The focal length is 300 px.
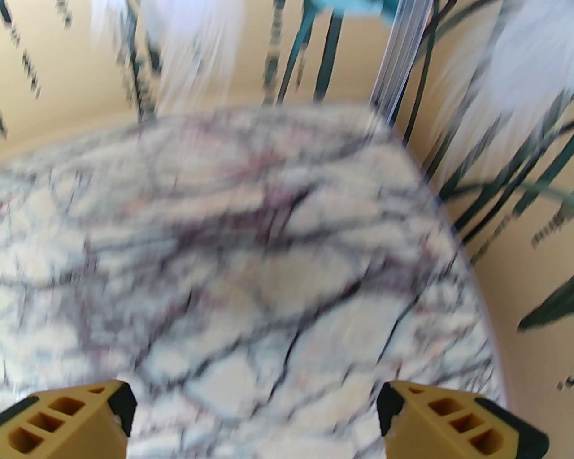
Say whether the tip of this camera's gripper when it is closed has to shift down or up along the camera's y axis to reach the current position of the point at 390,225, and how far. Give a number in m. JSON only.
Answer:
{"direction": "up", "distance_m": 0.057}

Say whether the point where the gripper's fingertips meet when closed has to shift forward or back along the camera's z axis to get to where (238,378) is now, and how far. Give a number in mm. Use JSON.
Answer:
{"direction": "forward", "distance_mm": 146}

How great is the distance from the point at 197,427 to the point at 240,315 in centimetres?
11.1

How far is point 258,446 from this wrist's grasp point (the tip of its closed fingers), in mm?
174

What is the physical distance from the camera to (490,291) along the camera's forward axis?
303 millimetres

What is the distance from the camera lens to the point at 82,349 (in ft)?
0.771

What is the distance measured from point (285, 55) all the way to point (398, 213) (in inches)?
10.85

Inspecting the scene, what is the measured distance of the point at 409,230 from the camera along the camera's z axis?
1.053 ft

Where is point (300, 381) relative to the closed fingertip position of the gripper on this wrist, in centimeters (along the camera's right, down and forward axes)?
(3.4, 8.0, 14.6)

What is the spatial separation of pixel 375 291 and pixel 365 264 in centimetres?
3.1

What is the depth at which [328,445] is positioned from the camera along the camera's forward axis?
0.669 ft

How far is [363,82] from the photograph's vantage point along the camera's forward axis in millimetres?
444

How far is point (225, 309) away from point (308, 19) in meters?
0.388

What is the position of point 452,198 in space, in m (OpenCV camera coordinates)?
(0.286, -0.049, 0.371)

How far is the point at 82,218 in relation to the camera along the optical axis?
0.310 m

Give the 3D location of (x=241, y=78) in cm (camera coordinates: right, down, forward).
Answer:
(-2.4, -23.0, 40.8)

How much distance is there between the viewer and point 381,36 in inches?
14.44

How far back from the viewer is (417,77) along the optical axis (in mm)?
381

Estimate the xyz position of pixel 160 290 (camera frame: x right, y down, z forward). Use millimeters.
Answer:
(-93, 55, 273)

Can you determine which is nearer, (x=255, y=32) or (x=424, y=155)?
(x=255, y=32)

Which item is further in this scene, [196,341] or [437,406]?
[196,341]

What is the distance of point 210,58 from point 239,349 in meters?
0.370

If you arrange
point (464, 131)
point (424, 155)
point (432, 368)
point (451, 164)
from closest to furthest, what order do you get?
1. point (432, 368)
2. point (464, 131)
3. point (451, 164)
4. point (424, 155)

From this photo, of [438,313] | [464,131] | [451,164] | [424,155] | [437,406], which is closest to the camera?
[437,406]

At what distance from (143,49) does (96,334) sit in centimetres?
35.5

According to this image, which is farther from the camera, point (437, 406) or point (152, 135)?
point (152, 135)

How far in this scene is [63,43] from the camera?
0.887ft
